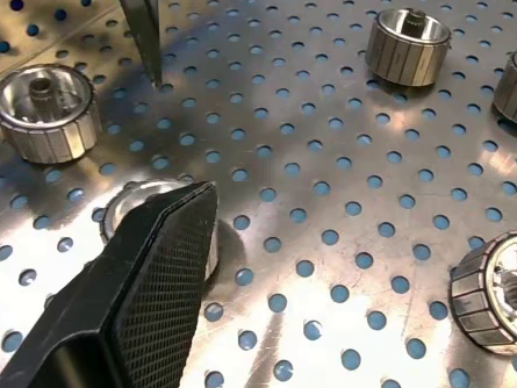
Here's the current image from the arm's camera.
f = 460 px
The metal roller at pixel column 408, row 48 width?
[A] 5 cm
[B] 3 cm
B
What's the length of the vector from the metal roller at pixel column 408, row 48 to the ribbed silver roller at pixel column 43, row 108?
[A] 7 cm
[B] 34 cm
[C] 15 cm
C
